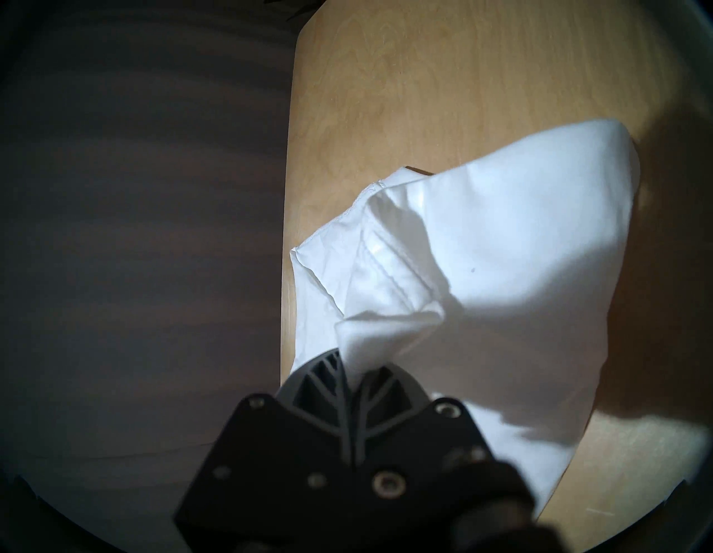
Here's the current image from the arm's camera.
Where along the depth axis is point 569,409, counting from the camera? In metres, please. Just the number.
0.102

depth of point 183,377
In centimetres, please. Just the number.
80.9

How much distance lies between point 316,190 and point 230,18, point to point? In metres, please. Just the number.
0.844

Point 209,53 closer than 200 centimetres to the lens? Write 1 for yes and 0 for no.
1

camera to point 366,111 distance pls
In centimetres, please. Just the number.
22.9

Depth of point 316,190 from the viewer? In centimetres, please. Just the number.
31.2

